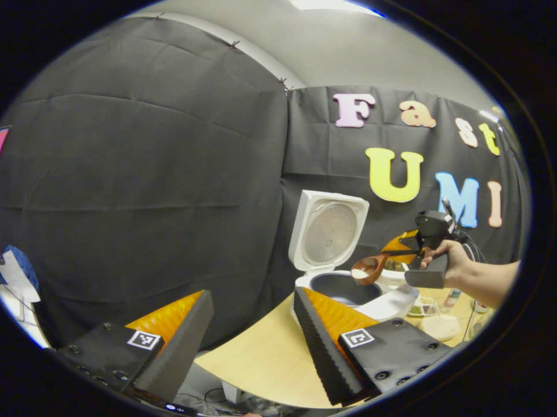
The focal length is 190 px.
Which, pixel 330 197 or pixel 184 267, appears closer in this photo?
pixel 330 197

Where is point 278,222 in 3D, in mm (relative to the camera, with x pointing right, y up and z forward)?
(3, -99, 1177)

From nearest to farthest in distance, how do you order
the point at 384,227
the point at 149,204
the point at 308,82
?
1. the point at 149,204
2. the point at 384,227
3. the point at 308,82

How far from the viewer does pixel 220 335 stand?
832 mm

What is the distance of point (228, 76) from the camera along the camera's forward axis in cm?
74.1

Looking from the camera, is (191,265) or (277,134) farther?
(277,134)

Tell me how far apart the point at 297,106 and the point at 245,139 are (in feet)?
2.22

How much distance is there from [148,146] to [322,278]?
2.479ft

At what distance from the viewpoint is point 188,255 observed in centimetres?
68.7

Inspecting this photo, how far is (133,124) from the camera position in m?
0.41

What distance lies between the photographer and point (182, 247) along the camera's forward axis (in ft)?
2.17

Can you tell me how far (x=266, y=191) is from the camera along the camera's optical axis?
1076mm

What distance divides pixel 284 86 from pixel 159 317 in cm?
172.4

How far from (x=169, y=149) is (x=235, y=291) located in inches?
34.35

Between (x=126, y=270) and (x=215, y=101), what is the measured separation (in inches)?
35.70

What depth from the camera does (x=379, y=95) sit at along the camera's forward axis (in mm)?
934

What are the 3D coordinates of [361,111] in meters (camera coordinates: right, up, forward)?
(0.590, 0.740, 1.009)

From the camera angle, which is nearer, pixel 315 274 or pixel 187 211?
pixel 315 274

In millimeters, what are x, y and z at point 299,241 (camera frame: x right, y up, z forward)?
(59, -103, 496)

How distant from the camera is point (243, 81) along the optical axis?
841 millimetres

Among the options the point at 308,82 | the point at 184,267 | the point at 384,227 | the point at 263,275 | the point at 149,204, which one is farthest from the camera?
the point at 308,82

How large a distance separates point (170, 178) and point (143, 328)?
2.130 feet

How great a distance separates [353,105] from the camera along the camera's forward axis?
1035 millimetres
